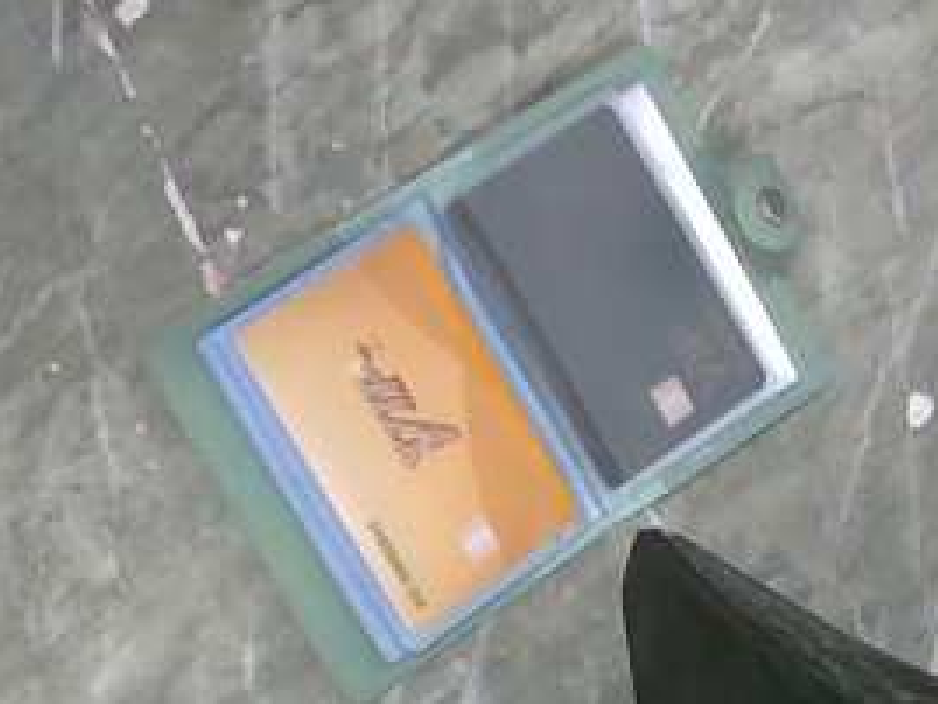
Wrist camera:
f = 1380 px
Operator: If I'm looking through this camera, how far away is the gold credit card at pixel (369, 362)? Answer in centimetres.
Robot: 33.9cm.
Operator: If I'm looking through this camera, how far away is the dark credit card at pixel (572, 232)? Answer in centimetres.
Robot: 35.2cm.
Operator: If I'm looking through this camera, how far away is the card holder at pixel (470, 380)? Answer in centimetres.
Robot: 34.5cm.
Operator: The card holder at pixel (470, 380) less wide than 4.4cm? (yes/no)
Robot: No.
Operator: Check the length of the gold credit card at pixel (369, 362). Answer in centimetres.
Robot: 8.8cm.
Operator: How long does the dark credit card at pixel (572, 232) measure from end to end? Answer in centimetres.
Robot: 8.6cm.
